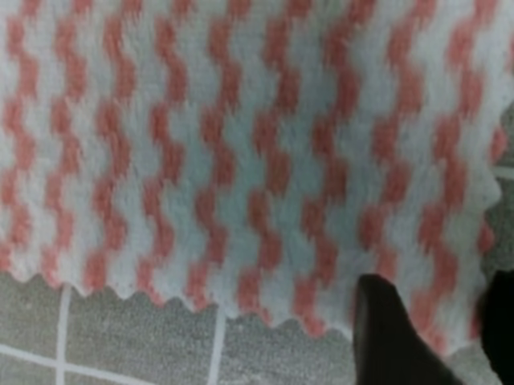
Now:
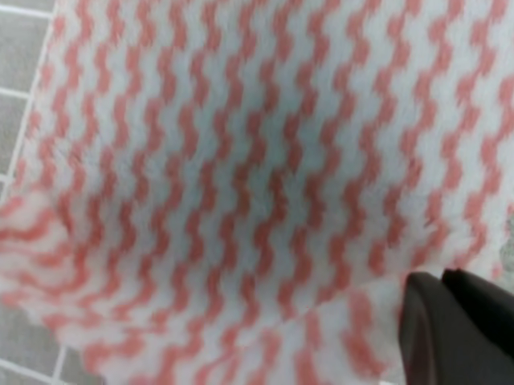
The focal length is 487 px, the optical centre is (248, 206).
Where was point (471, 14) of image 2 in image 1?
out of view
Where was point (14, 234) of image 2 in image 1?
out of view
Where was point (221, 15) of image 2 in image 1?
out of view
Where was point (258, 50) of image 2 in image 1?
out of view
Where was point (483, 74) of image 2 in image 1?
out of view
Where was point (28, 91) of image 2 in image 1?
out of view
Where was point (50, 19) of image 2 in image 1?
out of view
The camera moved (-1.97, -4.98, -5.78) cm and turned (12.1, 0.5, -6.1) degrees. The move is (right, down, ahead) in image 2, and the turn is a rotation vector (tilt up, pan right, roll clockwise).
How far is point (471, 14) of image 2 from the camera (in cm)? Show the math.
Match in image 1: out of view, so can't triangulate
Depth by eye ~ 18.2 cm
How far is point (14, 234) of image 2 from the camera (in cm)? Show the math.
Match in image 1: out of view, so can't triangulate
Depth by eye ~ 19.6 cm
